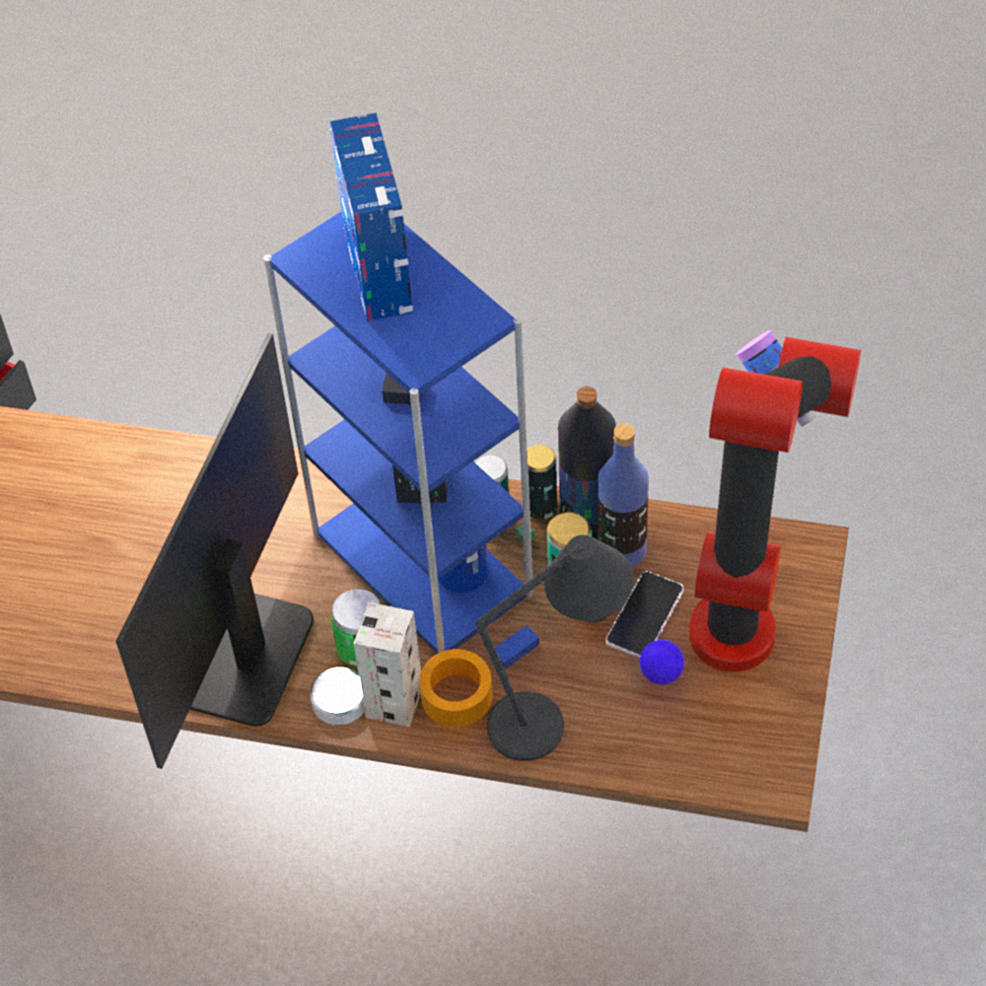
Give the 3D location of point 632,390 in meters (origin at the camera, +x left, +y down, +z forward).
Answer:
(-0.291, -0.213, 4.600)

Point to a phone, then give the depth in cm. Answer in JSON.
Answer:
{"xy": [644, 613], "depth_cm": 338.0}

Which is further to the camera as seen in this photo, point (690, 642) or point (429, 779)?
point (429, 779)

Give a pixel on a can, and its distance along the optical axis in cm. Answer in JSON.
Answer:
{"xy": [542, 481], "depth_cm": 341.6}

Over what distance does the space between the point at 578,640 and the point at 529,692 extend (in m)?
0.13

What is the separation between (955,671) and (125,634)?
6.191 ft

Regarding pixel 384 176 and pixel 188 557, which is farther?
pixel 188 557

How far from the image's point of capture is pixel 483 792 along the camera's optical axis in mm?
4057

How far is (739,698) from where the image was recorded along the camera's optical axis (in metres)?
3.29

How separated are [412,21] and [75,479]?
2.10m

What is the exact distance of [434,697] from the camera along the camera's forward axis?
3.26 m

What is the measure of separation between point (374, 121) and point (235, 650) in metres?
0.88

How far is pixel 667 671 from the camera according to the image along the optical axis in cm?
326.7

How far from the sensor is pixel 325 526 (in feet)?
11.46

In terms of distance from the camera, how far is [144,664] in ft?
9.70

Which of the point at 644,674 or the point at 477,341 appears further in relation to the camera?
the point at 644,674

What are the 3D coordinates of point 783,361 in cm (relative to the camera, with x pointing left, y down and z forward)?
(-40.7, -18.5, 309.7)

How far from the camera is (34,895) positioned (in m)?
3.97

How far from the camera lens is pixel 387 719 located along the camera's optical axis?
10.773ft
